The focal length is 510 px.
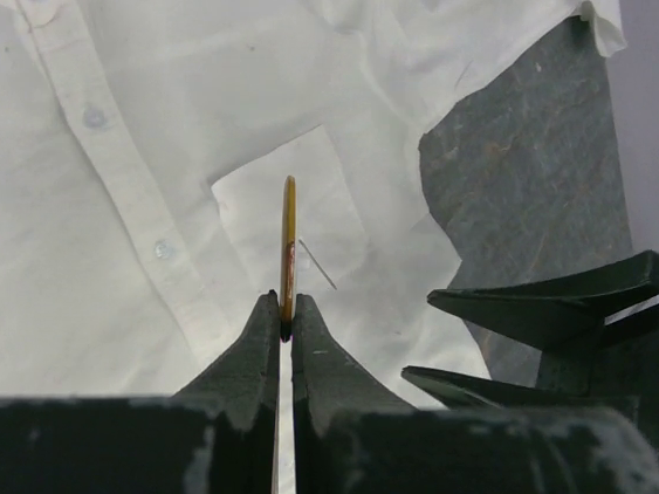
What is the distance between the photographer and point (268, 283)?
34.8 cm

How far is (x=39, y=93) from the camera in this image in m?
0.262

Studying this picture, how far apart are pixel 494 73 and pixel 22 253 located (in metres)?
0.441

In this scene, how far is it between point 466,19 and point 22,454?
497 millimetres

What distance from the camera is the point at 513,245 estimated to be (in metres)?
0.536

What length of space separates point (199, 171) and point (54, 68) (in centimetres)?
9.9

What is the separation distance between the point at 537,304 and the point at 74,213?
0.258 m

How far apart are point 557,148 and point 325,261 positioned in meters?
0.347

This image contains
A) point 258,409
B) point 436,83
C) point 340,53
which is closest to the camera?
point 258,409

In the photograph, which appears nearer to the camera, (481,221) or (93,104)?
(93,104)

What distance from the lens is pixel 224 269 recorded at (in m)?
0.326

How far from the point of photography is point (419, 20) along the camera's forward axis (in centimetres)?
42.4

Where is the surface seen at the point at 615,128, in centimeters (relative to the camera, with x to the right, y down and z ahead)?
(36.0, -15.0, 66.0)

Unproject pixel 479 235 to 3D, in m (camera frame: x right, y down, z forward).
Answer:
(0.144, -0.011, 0.502)

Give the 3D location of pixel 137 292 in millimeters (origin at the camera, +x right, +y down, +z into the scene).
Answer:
(-114, 27, 292)

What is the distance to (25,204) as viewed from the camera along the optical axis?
259 mm

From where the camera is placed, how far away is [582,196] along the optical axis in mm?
618

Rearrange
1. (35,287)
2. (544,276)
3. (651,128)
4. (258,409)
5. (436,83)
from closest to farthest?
(258,409), (35,287), (436,83), (544,276), (651,128)

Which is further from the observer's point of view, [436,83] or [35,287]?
[436,83]

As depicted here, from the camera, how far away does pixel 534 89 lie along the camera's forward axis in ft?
1.800

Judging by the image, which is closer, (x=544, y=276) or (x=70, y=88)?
(x=70, y=88)

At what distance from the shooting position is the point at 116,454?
0.100 ft

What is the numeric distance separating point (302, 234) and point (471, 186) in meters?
0.204
